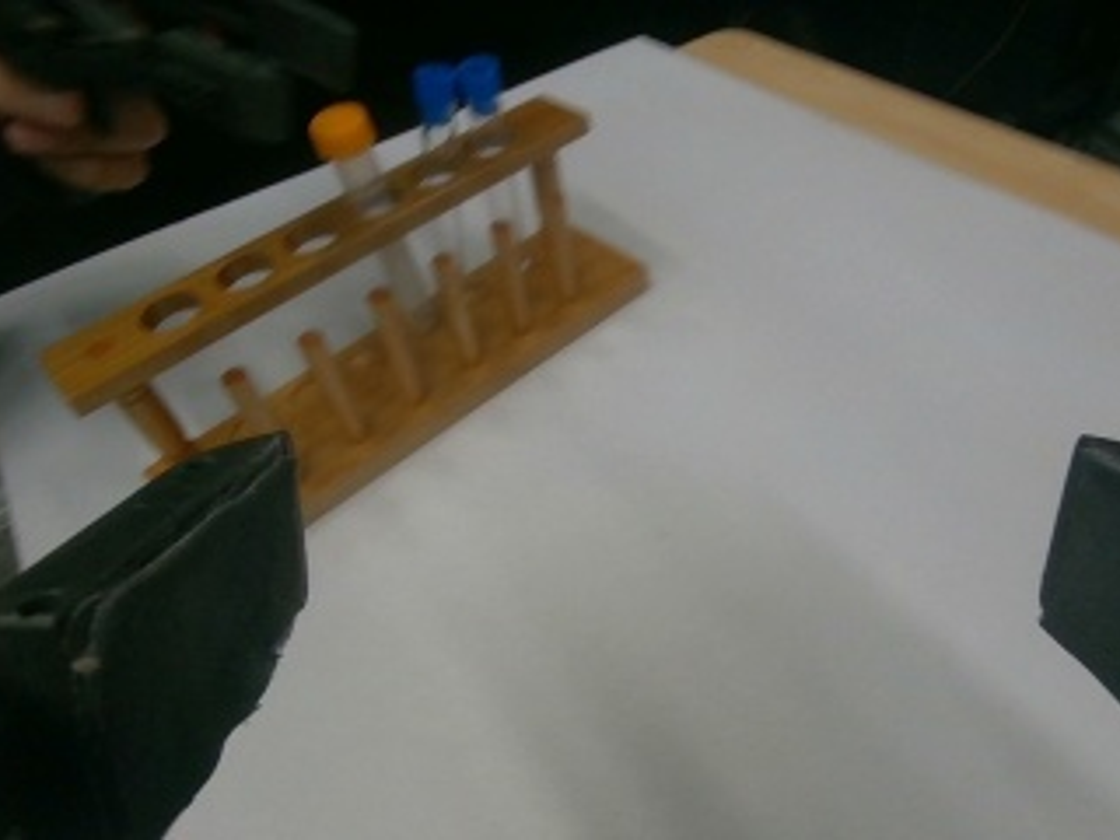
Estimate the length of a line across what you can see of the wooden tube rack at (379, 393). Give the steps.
Physical span ≈ 19.8 cm
Edge pixels: (154, 446), (573, 227)
Apparent span = √((573 - 154)² + (446 - 227)²) = 473 px
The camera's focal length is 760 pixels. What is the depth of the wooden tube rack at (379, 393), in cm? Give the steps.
Distance = focal length · physical span / apparent span = 760 · 19.8 / 473 = 31.8 cm
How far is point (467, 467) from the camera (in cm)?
32.3
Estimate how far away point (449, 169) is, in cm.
33.0
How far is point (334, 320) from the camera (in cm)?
40.1
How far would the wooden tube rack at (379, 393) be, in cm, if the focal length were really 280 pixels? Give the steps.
Distance = focal length · physical span / apparent span = 280 · 19.8 / 473 = 11.7 cm
